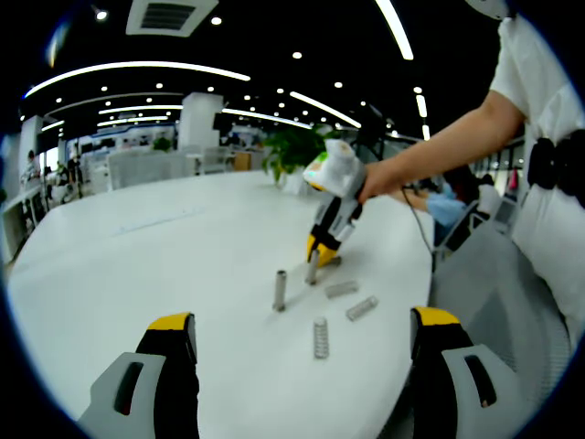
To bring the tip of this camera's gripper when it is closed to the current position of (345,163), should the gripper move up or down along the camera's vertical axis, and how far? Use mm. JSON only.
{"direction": "up", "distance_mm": 139}

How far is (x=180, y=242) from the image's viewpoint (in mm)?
340

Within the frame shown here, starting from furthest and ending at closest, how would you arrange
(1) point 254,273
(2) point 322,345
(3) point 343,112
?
1. (3) point 343,112
2. (1) point 254,273
3. (2) point 322,345

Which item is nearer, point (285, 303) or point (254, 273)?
point (285, 303)

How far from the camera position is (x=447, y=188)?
0.914 m

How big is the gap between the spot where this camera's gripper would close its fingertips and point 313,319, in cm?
12.5

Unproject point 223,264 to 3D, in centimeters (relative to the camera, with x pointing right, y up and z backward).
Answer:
(-12.8, -6.9, -30.4)

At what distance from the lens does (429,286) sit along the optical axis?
0.970ft

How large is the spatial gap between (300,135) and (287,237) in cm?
46.5

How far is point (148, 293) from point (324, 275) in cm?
27.9

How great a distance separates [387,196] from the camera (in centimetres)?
108.7

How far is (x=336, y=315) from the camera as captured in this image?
231mm

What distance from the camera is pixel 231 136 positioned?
5.399 metres

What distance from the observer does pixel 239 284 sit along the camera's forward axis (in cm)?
26.5

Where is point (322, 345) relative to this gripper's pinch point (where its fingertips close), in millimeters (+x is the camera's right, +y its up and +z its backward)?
(21, -77, -69)

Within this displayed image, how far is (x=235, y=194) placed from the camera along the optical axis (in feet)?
2.332

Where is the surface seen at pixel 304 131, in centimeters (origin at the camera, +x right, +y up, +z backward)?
(1.9, 36.5, -71.0)

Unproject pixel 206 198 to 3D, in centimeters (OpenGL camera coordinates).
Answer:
(-33.5, 9.0, -63.2)

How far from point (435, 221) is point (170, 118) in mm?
6920

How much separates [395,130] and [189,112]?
6.036 metres

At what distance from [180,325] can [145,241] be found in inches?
14.17

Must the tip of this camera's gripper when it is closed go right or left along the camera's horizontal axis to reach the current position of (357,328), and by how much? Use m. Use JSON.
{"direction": "right", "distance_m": 0.069}

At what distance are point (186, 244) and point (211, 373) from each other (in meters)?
0.271

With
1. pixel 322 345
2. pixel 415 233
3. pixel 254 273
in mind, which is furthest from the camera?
pixel 415 233

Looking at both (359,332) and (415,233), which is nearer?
(359,332)

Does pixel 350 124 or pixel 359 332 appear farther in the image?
pixel 350 124

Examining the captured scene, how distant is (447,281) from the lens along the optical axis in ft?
0.923
